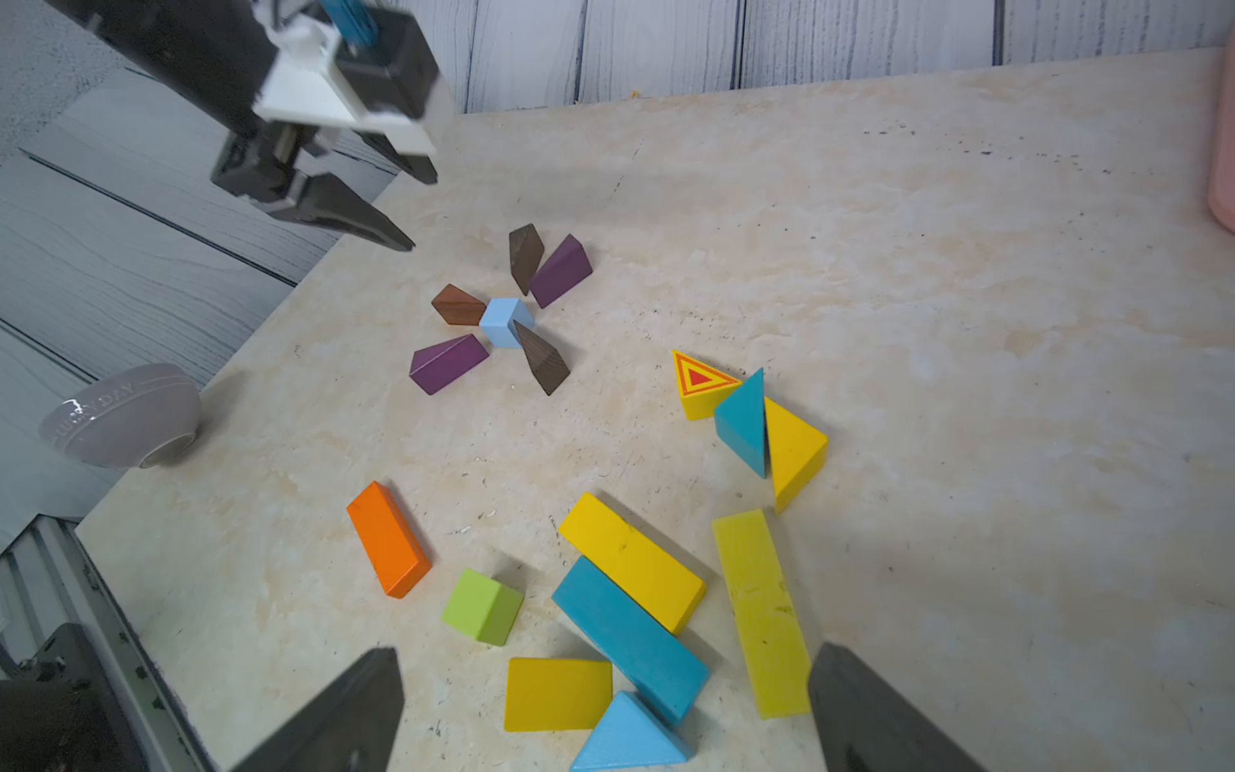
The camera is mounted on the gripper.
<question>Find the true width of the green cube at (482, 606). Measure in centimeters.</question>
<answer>Looks like 3.9 cm.</answer>
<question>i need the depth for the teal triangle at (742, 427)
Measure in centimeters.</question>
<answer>I'd estimate 24.6 cm.</answer>
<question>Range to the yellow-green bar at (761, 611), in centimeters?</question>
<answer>Roughly 21.1 cm from the viewpoint.</answer>
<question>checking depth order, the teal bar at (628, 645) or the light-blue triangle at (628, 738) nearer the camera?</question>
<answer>Going with the light-blue triangle.</answer>
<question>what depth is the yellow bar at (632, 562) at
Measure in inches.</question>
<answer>That's 9.5 in.</answer>
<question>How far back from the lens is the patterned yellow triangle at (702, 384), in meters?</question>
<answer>Estimated at 0.267 m.</answer>
